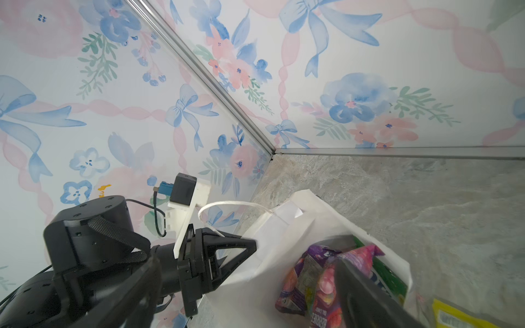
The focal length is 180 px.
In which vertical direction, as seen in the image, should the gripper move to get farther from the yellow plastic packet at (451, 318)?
up
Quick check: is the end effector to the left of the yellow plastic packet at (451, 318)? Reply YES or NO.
YES
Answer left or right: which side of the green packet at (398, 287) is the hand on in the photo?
left
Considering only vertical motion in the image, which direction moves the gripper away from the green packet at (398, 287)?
up
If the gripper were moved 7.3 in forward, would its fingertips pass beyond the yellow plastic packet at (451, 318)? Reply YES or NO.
YES
